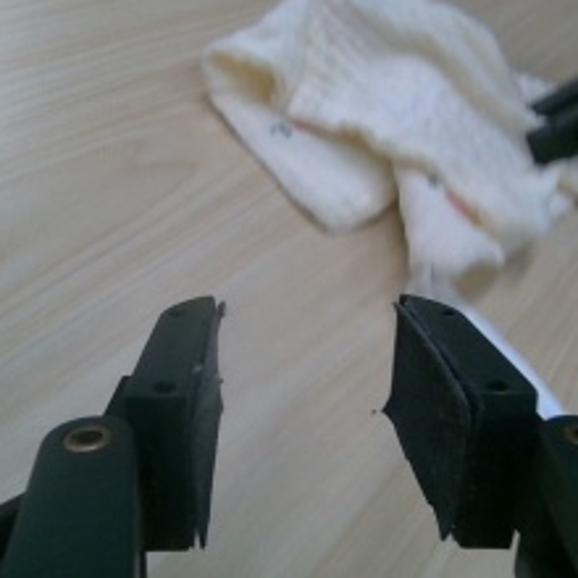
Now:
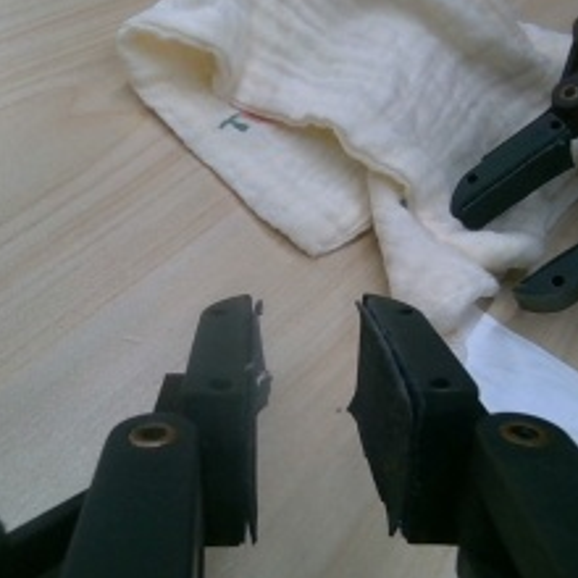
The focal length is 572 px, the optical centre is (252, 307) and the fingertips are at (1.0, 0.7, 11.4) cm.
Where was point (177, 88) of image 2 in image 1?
[242, 97]
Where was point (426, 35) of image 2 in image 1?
[442, 77]
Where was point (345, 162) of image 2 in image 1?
[369, 161]
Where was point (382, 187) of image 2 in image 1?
[406, 172]
